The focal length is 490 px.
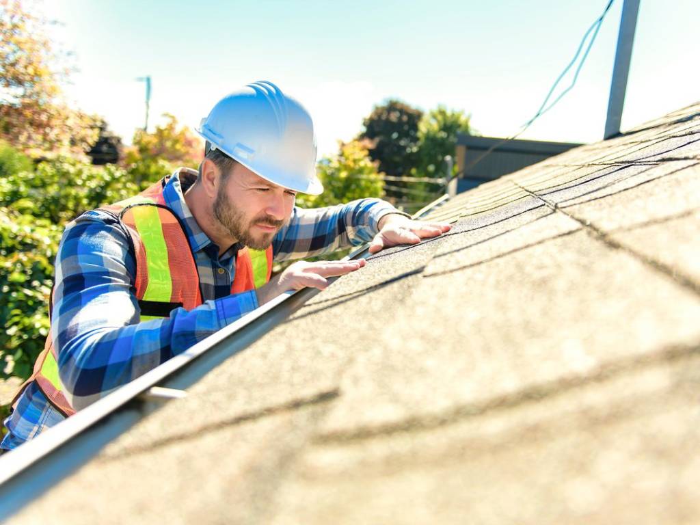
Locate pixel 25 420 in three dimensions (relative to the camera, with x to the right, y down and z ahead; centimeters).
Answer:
(-142, 69, 215)

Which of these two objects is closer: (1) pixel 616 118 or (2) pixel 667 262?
(2) pixel 667 262

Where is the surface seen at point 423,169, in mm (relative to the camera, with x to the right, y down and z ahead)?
(5298, -6678, 35562)

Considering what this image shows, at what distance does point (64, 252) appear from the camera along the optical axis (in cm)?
185

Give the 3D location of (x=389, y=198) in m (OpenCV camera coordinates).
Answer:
(2.06, -3.30, 25.47)

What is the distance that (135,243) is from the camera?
206 centimetres

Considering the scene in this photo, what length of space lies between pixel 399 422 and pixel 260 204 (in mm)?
2170

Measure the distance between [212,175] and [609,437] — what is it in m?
2.43

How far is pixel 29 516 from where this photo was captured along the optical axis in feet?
2.00

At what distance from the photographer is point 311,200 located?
942 cm

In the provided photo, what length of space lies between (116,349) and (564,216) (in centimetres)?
134

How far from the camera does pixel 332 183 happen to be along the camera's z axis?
12641 mm

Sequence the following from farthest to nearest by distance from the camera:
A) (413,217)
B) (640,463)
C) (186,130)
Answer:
(186,130)
(413,217)
(640,463)

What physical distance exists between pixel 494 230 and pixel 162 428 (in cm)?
109

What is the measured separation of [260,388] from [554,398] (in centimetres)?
42

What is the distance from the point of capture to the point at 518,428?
1.59 feet

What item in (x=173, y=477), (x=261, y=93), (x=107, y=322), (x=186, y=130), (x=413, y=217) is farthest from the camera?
(x=186, y=130)

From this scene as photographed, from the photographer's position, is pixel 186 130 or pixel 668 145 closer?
pixel 668 145

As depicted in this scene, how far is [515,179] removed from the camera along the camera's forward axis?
4270mm

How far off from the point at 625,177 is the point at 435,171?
34797 mm

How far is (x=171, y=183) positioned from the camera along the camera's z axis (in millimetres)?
2621

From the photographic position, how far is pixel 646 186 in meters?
1.24

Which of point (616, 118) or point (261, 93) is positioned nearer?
point (261, 93)
